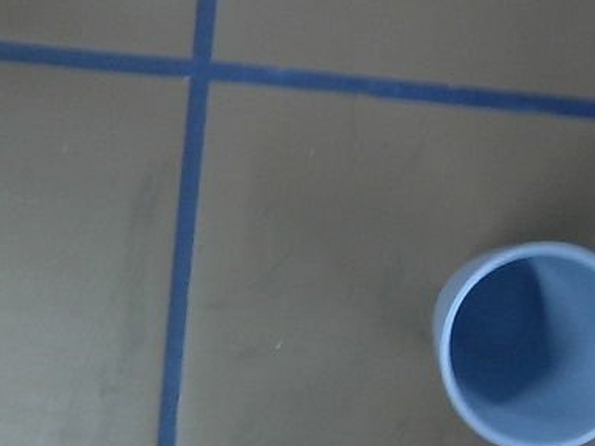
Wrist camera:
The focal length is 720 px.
What is the Euclidean distance between pixel (x=357, y=209) and pixel (x=214, y=28) in cm? A rough figure will do. Tell me briefly.
Answer:
That's roughly 12 centimeters.
What depth does the camera see pixel (x=436, y=363) at in cm? A rough figure will do. Tell me briefly.
Answer:
About 37 centimeters.
From where this photo was taken, how far away is pixel (x=214, y=28) in cm? A rough figure will do. Tell me briefly.
Answer:
Around 38 centimeters.
In three-dimensional space, how far apart are pixel (x=460, y=133) and pixel (x=437, y=67) in cm? A rough figure will do. Tell me briefly.
Answer:
I'd say 4 centimeters.
Can you measure pixel (x=436, y=363) to pixel (x=532, y=231) in cm? A rough figure will do. Tell me briefly.
Answer:
9 centimeters
